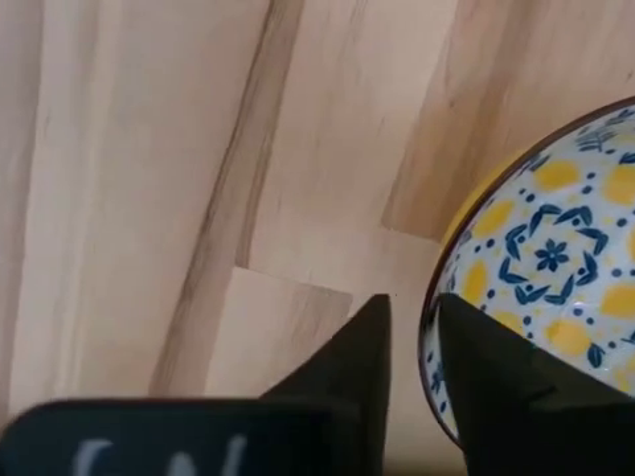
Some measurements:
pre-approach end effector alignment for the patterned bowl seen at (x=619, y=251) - Right by 6.8 centimeters and up by 0.6 centimeters
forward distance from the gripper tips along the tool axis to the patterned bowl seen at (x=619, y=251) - 3.1 centimeters
